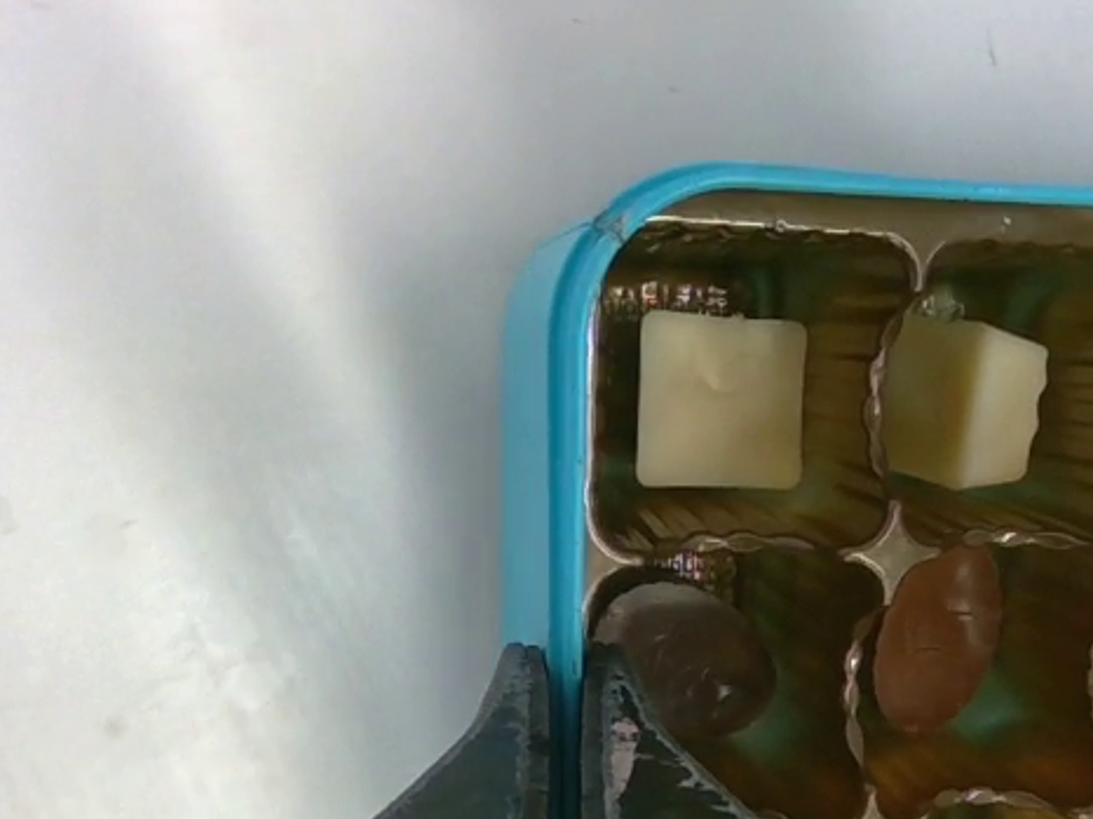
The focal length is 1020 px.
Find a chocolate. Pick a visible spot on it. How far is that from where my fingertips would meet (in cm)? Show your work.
Where the fingertips would meet: at (572, 665), depth ≈ 14.9 cm
Chocolate: at (939, 623), depth ≈ 17.9 cm
Ahead = object depth − fingertip depth = 17.9 − 14.9 = 3.0 cm
Right of the fingertips ≈ 6.4 cm
Down from the fingertips ≈ -0.4 cm
Total distance = √(ahead² + right² + down²) = √(3.0² + 6.4² + (-0.4)²) = 7.1 cm
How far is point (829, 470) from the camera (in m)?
0.17
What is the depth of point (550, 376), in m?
0.13
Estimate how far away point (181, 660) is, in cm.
18.9
